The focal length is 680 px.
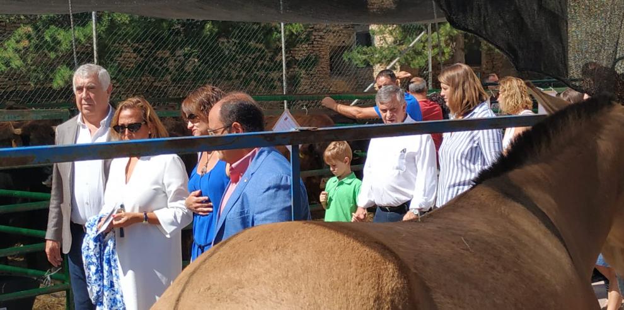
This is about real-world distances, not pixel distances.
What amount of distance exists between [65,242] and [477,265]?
9.62 feet

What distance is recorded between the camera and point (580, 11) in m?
3.59

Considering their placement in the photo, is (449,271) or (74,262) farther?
(74,262)

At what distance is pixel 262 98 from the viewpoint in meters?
8.19

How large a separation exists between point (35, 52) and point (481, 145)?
10961 millimetres

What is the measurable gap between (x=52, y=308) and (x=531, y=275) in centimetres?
554

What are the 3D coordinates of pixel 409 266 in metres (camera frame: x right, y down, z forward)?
(0.28, 0.32, 1.94)

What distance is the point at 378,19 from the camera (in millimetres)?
9578

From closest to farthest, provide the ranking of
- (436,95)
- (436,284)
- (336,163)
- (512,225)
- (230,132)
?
(436,284) < (512,225) < (230,132) < (336,163) < (436,95)

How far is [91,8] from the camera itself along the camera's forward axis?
709 centimetres

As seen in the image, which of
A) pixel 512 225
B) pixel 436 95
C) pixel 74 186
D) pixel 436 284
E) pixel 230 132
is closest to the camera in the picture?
pixel 436 284

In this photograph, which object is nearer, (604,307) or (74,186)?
(74,186)

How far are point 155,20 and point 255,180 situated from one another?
37.9ft

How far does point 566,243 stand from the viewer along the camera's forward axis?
9.27 feet

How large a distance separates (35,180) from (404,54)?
9.60 m

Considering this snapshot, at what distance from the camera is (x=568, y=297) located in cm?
250

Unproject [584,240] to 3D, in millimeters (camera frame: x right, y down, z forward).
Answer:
(1204, 376, 2994)

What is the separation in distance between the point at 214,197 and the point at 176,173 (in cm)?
45

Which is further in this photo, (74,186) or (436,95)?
(436,95)

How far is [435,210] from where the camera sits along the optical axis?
274 cm

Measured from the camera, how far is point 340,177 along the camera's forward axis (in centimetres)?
539

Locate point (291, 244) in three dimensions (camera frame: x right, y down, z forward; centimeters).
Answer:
(-6, 24, 185)

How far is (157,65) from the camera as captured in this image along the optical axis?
547 inches
